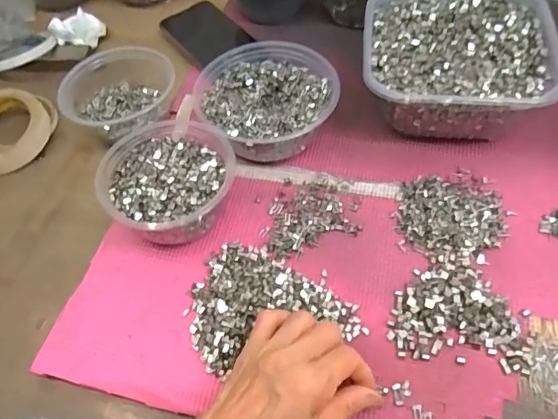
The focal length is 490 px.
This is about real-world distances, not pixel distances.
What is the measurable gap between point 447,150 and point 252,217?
0.202 metres

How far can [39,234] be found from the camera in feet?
1.533

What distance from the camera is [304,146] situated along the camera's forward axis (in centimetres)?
49.7

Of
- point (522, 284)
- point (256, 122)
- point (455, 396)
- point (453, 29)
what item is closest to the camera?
point (455, 396)

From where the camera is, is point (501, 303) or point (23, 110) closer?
point (501, 303)

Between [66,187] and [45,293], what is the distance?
4.72 inches

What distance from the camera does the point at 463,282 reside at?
390mm

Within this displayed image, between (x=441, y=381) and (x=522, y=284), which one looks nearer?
(x=441, y=381)

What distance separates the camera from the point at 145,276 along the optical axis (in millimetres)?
422

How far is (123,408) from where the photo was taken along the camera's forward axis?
0.374 metres

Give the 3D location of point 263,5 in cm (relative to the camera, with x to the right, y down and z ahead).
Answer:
(-1.9, -24.5, 59.0)

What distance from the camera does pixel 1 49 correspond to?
609 millimetres

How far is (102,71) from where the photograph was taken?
610 millimetres

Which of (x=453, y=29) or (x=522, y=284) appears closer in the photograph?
(x=522, y=284)

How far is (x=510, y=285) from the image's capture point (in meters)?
0.398

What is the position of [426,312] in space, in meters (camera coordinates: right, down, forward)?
(0.115, 0.081, 0.384)

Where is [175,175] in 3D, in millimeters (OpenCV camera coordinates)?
(-88, -29, 419)

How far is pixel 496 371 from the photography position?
0.360 m

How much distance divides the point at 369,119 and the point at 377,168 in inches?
2.23

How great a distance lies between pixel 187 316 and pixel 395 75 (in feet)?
0.937

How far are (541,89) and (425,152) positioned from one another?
0.369 feet

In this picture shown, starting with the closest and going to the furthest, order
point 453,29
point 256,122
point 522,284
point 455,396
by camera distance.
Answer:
point 455,396
point 522,284
point 256,122
point 453,29

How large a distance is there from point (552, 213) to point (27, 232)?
0.481 meters
